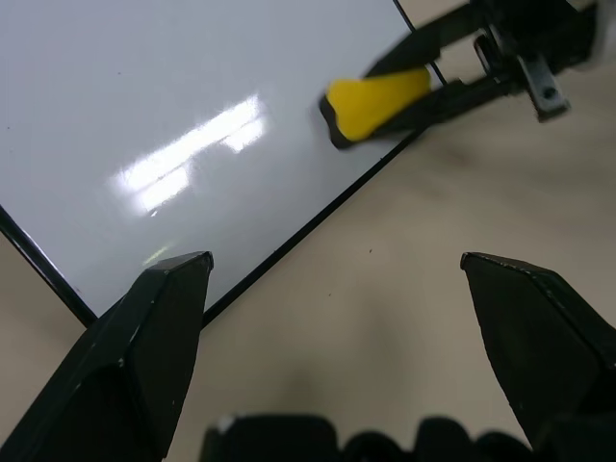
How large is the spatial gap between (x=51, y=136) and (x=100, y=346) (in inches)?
4.74

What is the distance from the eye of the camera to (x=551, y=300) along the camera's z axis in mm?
69

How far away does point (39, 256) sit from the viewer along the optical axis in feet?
0.445

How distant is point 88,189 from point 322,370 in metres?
0.119

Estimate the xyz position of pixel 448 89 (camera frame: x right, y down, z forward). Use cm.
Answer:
(7.5, -7.8, 20.2)

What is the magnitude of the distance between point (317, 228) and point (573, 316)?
0.147 metres

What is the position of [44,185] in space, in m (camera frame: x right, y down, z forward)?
(-0.098, -0.018, 0.140)

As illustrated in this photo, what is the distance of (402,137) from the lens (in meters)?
0.242

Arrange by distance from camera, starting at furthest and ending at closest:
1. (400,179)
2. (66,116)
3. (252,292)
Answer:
(400,179) → (252,292) → (66,116)

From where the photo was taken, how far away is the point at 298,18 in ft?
0.720

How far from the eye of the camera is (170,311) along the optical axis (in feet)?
0.239

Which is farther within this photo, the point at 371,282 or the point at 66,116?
the point at 371,282

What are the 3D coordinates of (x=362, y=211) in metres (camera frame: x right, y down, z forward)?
(0.031, -0.013, 0.217)

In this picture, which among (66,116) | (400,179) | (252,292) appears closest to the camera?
(66,116)

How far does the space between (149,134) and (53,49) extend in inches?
1.88

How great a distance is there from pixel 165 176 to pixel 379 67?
0.128 metres

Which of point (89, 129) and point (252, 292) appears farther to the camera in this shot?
point (252, 292)

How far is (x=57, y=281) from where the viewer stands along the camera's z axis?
0.450ft

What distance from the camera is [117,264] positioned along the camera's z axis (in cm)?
14.7

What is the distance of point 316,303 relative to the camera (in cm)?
17.9

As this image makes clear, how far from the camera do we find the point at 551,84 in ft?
0.570

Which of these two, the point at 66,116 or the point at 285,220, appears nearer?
the point at 66,116

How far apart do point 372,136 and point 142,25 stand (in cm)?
12.8
